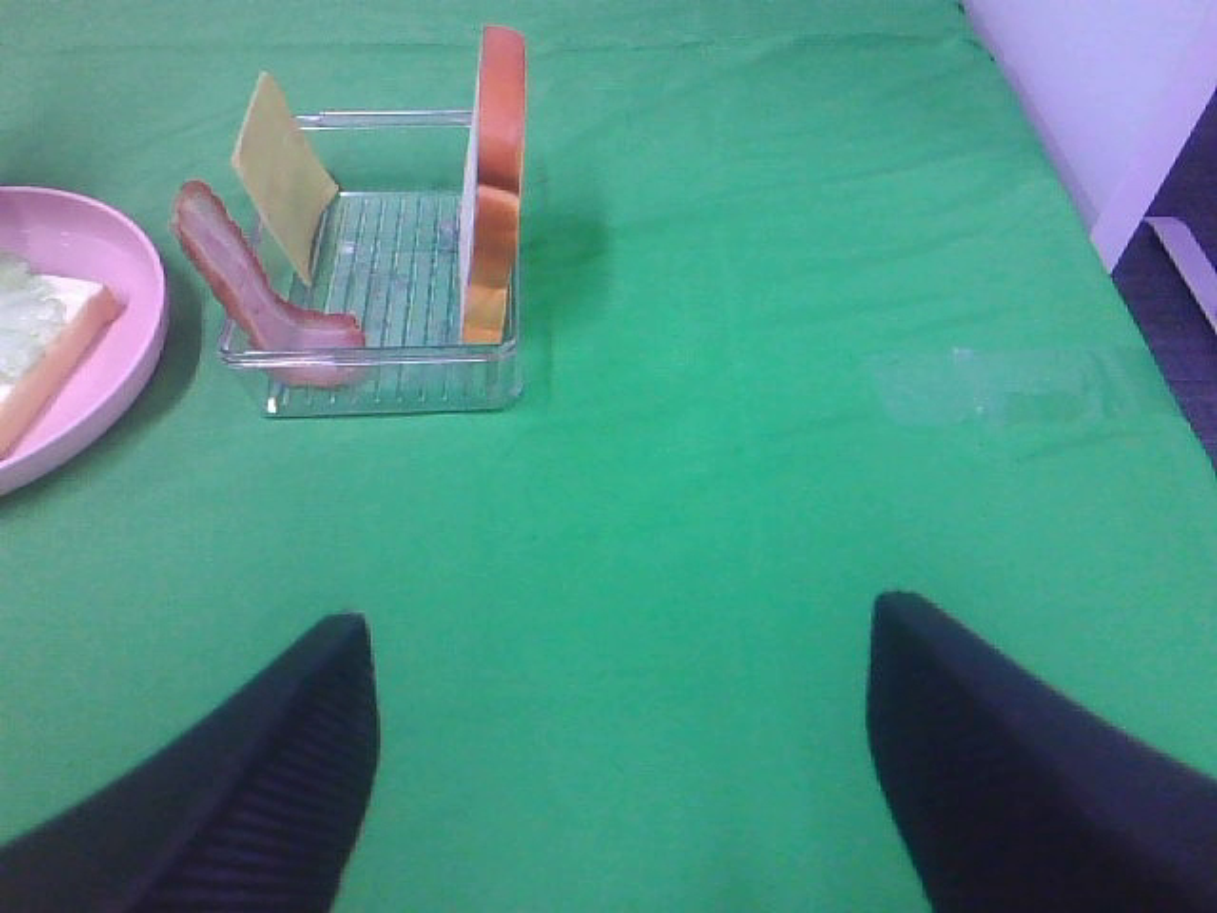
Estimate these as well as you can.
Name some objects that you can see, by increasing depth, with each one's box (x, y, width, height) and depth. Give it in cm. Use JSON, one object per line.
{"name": "bread slice", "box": [460, 25, 67, 319], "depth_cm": 41.9}
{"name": "bread slice", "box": [0, 276, 122, 182], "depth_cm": 47.7}
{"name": "pink plate", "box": [0, 186, 167, 309], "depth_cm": 51.9}

